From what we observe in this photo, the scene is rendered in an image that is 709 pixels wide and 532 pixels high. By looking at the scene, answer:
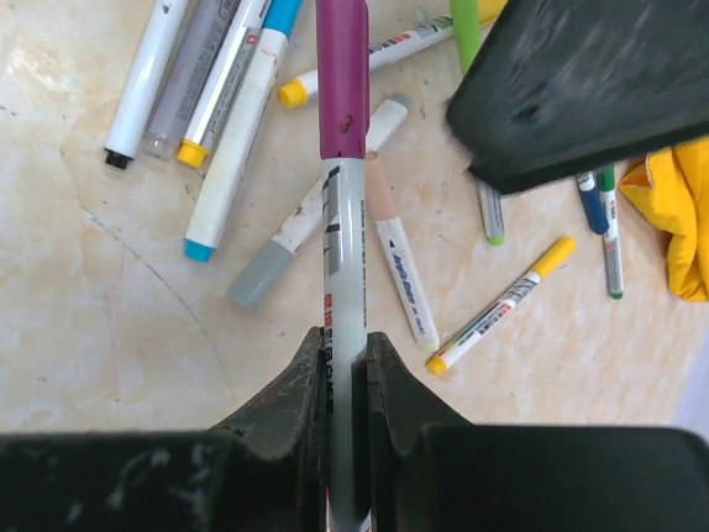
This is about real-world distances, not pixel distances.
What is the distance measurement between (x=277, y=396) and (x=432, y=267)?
0.191 metres

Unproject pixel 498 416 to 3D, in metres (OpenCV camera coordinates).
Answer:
(0.103, 0.108, 0.342)

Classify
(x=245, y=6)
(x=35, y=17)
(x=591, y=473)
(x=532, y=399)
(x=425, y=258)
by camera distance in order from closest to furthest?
1. (x=591, y=473)
2. (x=35, y=17)
3. (x=245, y=6)
4. (x=425, y=258)
5. (x=532, y=399)

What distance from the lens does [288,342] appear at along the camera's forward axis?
0.228 metres

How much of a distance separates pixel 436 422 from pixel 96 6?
16.8 centimetres

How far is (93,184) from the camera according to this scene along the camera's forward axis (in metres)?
0.169

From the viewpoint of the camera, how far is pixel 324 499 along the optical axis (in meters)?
0.101

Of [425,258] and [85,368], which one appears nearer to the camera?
[85,368]

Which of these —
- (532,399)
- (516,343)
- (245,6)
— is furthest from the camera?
(532,399)

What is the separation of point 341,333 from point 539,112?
0.068 m

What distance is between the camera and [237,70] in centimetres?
18.1

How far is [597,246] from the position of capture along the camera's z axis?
371 millimetres

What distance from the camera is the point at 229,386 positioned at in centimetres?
21.5

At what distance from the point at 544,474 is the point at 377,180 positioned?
0.188 metres

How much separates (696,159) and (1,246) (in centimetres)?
45.3

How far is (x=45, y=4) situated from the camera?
0.498ft

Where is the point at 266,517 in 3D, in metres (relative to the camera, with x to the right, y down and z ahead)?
(-0.010, 0.028, 0.053)

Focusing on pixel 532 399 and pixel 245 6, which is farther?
pixel 532 399

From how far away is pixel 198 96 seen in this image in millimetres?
178

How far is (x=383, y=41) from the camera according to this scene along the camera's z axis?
0.223 meters

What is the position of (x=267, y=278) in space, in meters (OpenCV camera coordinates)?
(-0.036, 0.005, 0.205)

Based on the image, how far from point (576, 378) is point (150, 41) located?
384mm
